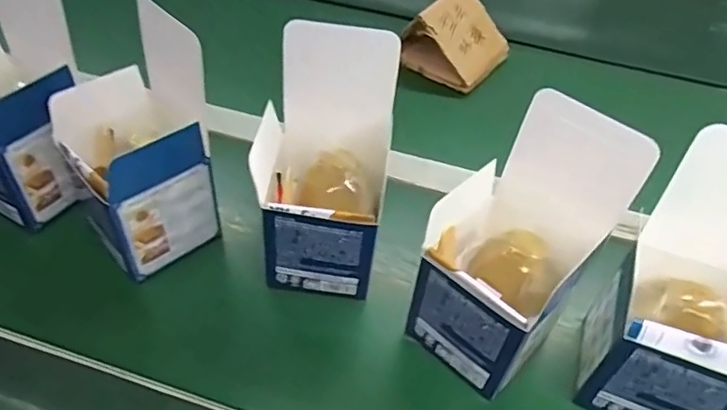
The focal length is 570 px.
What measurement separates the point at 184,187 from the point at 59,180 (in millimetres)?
130

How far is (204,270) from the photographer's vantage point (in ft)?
1.634

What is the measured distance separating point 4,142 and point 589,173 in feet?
1.341

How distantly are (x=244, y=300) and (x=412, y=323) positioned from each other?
18.9 cm

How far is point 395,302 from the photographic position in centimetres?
45.9

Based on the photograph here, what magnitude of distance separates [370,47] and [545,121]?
12.7cm

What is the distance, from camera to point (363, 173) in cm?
41.9

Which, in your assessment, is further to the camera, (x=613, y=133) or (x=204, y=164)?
(x=204, y=164)

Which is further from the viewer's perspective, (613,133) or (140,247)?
(140,247)

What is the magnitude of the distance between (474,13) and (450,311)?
421 mm

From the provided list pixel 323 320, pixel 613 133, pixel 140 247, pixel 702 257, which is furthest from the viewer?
pixel 323 320

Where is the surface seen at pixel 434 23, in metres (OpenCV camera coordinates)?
(0.078, -0.201, 0.631)

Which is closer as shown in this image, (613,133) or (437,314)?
(613,133)

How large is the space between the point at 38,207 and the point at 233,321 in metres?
0.197

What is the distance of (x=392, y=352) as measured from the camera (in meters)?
0.467

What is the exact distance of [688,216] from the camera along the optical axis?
0.364 meters

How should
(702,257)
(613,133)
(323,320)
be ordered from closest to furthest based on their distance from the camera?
(613,133)
(702,257)
(323,320)

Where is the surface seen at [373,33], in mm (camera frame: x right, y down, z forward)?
(7, -115, 383)

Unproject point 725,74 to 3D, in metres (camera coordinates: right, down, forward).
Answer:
(0.483, -0.173, 0.769)

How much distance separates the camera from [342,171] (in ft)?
1.359

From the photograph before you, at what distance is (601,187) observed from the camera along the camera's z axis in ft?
1.146

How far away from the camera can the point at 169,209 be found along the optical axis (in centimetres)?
42.4

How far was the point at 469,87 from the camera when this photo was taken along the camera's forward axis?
0.647 metres
